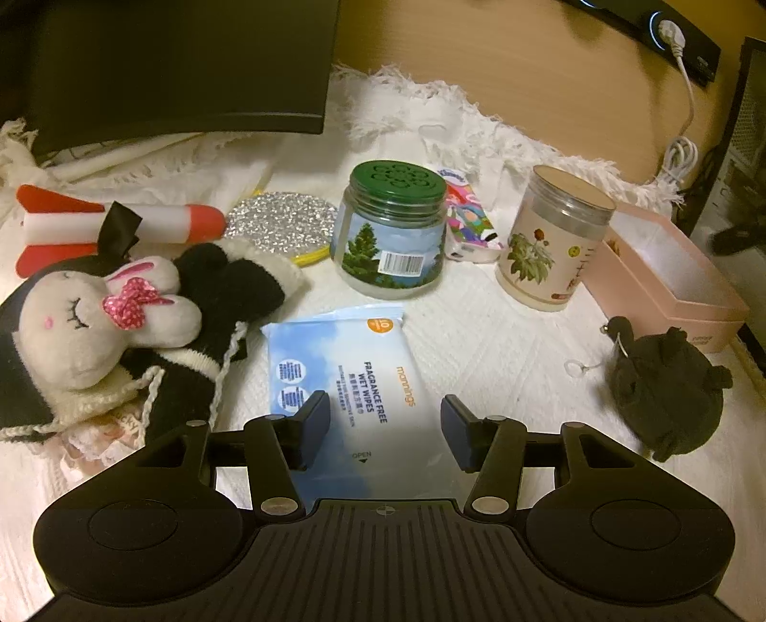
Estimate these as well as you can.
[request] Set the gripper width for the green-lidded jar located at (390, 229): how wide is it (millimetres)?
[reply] Roughly 72 millimetres.
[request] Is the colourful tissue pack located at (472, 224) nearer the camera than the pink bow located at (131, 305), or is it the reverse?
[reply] The pink bow is in front.
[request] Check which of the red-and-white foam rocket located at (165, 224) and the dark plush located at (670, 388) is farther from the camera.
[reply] The red-and-white foam rocket is deeper.
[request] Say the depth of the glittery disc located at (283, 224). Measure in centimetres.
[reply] It's roughly 27.8 centimetres from the lens.
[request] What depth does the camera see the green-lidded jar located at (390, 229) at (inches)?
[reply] Estimated at 8.4 inches.
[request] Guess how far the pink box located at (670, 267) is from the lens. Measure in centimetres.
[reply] The camera is 37.1 centimetres from the pink box located at (670, 267).
